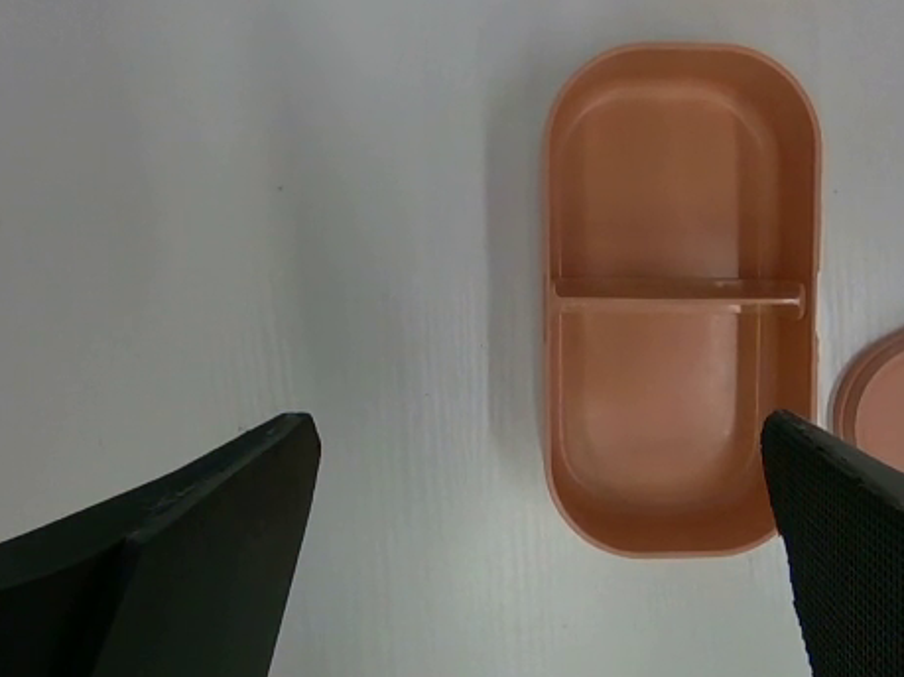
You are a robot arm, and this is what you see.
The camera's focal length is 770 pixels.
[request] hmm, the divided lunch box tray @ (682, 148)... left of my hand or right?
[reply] right
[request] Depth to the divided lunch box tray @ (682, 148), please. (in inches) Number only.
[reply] 12.3
